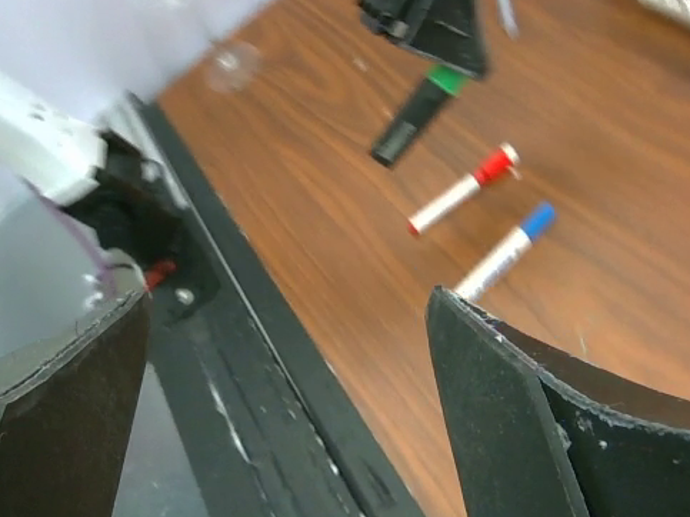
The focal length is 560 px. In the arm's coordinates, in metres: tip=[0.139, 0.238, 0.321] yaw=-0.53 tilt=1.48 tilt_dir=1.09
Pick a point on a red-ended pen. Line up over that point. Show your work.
Red-ended pen: pixel (500, 163)
Going straight down, the gripper lands at: (491, 488)
Gap right in the image ~ 0.057 m
Gap up in the image ~ 0.250 m
Image right, in the arm's axes = (cos(yaw), sin(yaw)) = (cos(-0.53), sin(-0.53)) = (0.863, -0.506)
Image up, in the arm's axes = (-sin(yaw), cos(yaw)) = (0.506, 0.863)
Move = gap right * image right + gap up * image up = 0.057 * (0.863, -0.506) + 0.250 * (0.506, 0.863) = (0.176, 0.187) m
New position = tip + move = (0.139, 0.238) + (0.176, 0.187) = (0.315, 0.425) m
Distance to move = sqrt(0.176**2 + 0.187**2) = 0.257 m
Lined up already (within 0.02 m)? 0.257 >= 0.02, so no
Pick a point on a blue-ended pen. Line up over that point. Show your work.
Blue-ended pen: pixel (503, 256)
Going straight down, the gripper lands at: (491, 488)
Gap right in the image ~ 0.042 m
Gap up in the image ~ 0.166 m
Image right, in the arm's axes = (cos(yaw), sin(yaw)) = (cos(-0.53), sin(-0.53)) = (0.863, -0.506)
Image up, in the arm's axes = (-sin(yaw), cos(yaw)) = (0.506, 0.863)
Move = gap right * image right + gap up * image up = 0.042 * (0.863, -0.506) + 0.166 * (0.506, 0.863) = (0.120, 0.122) m
New position = tip + move = (0.139, 0.238) + (0.120, 0.122) = (0.259, 0.360) m
Distance to move = sqrt(0.120**2 + 0.122**2) = 0.171 m
Lined up already (within 0.02 m)? 0.171 >= 0.02, so no
